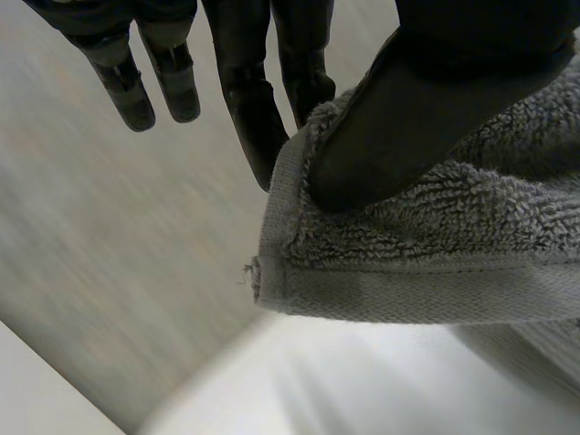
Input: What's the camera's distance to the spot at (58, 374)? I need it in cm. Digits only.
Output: 48.3
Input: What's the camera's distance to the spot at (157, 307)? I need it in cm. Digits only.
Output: 52.4
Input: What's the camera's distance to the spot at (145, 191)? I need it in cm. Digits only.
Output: 51.0
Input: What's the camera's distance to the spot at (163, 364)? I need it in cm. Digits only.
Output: 53.2
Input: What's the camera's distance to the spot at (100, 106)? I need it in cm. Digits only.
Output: 49.0
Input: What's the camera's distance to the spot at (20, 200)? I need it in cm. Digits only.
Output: 47.4
